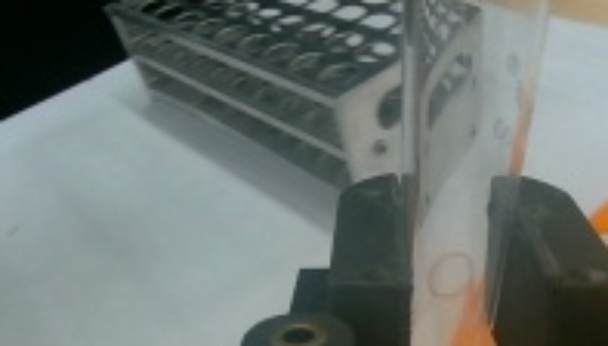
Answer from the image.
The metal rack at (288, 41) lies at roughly 36 cm from the camera.
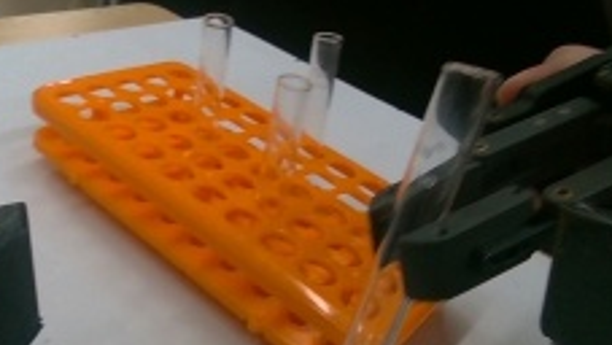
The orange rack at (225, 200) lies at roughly 28 cm from the camera.
